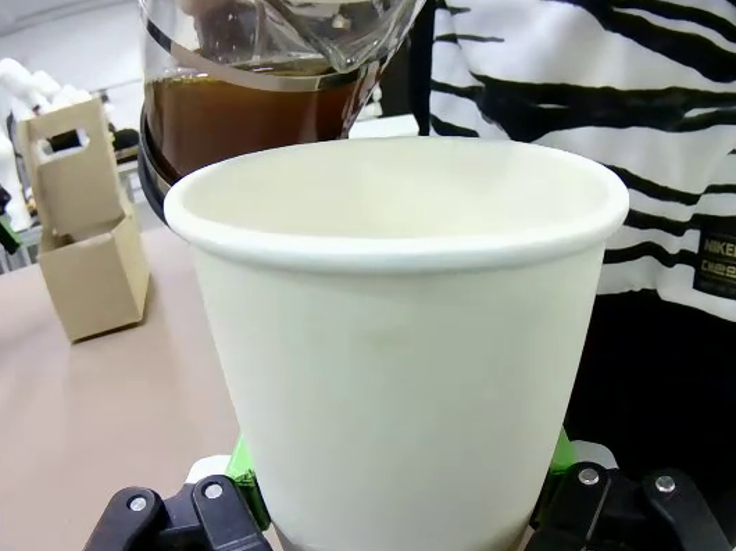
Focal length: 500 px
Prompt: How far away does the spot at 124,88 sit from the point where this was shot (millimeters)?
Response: 5236 millimeters.

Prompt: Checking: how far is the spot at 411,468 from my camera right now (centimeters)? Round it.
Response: 7 centimeters.

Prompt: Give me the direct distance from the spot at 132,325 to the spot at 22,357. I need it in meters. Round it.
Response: 0.13 meters.

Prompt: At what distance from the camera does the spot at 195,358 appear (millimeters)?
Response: 390 millimeters.

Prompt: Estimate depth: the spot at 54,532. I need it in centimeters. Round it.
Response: 22 centimeters.

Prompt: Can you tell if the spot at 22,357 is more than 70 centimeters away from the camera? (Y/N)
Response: N.

